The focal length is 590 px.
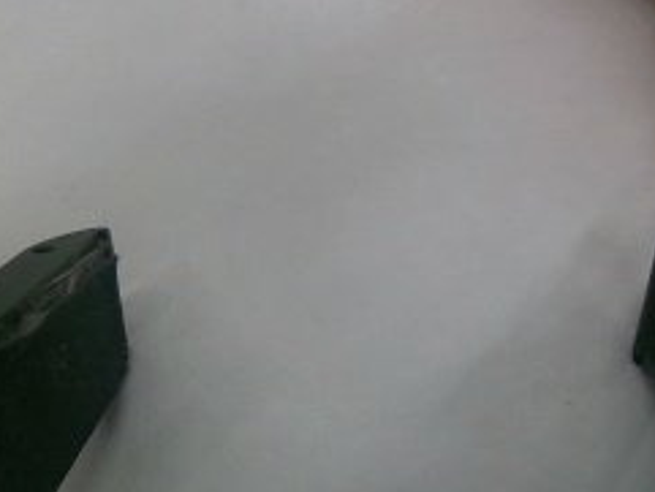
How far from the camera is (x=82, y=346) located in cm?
7.7

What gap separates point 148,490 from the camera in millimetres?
89

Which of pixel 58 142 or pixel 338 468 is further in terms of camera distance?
pixel 58 142

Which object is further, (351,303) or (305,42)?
(305,42)

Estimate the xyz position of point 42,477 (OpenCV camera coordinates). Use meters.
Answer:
(-0.033, 0.027, 0.067)

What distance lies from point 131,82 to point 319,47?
0.040 metres

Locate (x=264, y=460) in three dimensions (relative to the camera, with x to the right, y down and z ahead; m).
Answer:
(-0.010, 0.033, 0.091)

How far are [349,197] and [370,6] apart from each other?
0.167ft

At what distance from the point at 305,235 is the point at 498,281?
0.118 ft

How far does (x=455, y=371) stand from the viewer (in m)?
0.097

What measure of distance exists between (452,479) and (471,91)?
7.8 centimetres

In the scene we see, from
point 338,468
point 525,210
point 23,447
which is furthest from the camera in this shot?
point 525,210

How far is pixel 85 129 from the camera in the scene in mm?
120

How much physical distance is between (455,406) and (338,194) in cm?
4.4

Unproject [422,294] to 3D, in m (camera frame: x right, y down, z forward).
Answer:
(0.017, 0.009, 0.103)

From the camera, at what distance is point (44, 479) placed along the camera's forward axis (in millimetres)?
67

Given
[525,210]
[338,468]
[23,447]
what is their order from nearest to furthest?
[23,447] → [338,468] → [525,210]

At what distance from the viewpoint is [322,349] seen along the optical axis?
9.9 cm

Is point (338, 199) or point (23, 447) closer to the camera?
point (23, 447)

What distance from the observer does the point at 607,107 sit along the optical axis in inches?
4.86

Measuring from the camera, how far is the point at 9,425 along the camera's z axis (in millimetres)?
62

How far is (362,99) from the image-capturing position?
0.124 meters

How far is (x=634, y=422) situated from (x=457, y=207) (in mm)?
48
